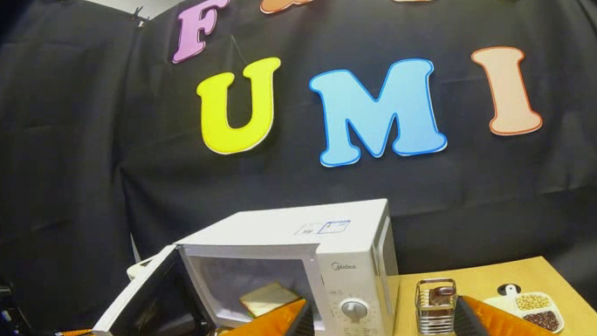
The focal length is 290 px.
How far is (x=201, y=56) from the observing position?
3.088ft

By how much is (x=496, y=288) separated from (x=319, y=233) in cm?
41.6

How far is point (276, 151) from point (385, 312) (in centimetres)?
59.0

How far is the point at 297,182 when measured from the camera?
0.81m

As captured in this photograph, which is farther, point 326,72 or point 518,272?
point 326,72

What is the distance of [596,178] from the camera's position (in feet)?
1.41

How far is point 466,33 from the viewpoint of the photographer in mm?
620

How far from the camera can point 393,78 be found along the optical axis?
704 mm

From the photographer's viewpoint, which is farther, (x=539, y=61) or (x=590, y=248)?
(x=539, y=61)

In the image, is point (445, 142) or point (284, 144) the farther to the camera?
point (284, 144)

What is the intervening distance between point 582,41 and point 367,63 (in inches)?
27.73

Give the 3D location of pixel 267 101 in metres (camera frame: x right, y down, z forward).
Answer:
(-0.103, -0.227, 0.837)

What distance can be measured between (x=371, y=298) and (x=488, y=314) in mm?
287

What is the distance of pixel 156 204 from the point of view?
989 millimetres

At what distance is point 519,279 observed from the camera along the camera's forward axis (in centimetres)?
43.4

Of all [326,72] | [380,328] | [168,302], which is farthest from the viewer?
[326,72]

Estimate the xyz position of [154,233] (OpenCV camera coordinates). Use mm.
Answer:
(-596, 268, 988)

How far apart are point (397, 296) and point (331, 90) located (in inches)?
24.90

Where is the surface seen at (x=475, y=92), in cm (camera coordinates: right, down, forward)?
(45.4, -24.5, 61.5)

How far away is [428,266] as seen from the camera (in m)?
0.65

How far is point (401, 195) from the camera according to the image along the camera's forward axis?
692mm

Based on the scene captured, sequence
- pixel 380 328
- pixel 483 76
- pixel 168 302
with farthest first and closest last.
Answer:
1. pixel 483 76
2. pixel 168 302
3. pixel 380 328

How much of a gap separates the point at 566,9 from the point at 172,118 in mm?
1437
